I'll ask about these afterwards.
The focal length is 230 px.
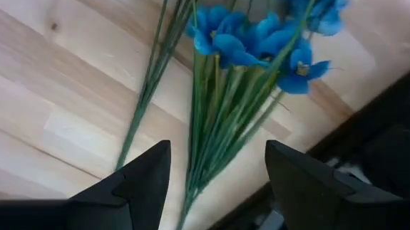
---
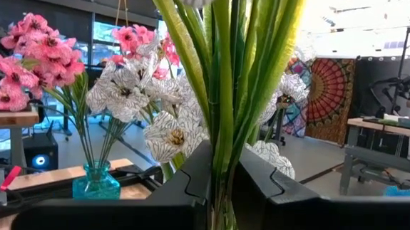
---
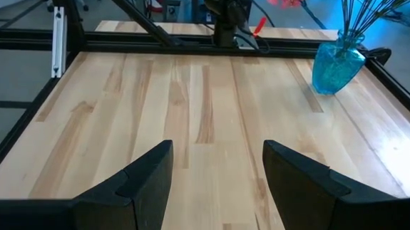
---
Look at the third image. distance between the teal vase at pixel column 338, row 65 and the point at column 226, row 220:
0.356 m.
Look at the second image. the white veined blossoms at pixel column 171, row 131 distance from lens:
0.136 m.
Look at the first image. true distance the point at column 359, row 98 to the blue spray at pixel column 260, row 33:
0.108 m.
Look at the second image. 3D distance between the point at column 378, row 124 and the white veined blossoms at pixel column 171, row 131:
2.767 m.
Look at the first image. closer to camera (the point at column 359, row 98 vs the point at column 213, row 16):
The point at column 213, row 16.
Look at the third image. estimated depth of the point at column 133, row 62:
0.542 m.
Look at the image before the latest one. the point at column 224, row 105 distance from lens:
0.084 m.
